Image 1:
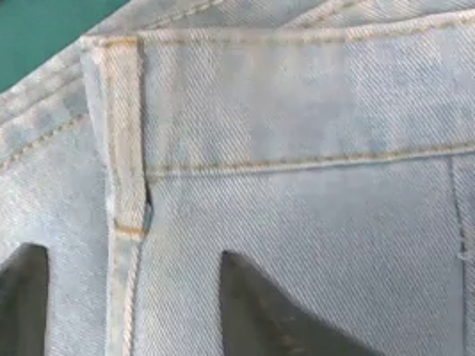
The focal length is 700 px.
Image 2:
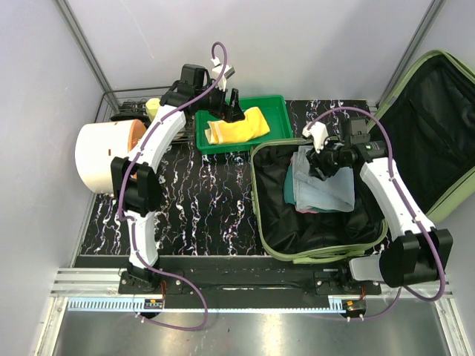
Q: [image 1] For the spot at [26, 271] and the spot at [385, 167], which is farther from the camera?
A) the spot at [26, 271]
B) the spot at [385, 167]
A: B)
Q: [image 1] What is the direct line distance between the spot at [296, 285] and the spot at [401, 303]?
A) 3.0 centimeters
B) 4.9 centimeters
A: A)
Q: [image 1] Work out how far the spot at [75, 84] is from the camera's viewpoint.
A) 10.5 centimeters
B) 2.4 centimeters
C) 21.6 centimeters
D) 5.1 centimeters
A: C)
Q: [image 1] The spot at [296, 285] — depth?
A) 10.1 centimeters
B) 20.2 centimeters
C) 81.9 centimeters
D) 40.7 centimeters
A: B)
